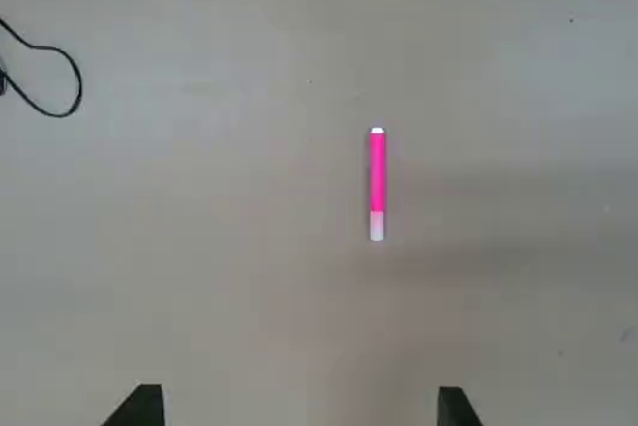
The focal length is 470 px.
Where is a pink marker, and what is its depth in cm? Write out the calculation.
Pixel: (378, 134)
Edge pixels: (377, 127), (377, 240)
Apparent size = 240 - 127 = 113 px
Real size ≈ 13.2 cm
Distance from the camera = focal length · real size / apparent size = 470 · 13.2 / 113 = 54.9 cm
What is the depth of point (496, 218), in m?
0.571
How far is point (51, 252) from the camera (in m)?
0.581
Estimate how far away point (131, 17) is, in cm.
52.0
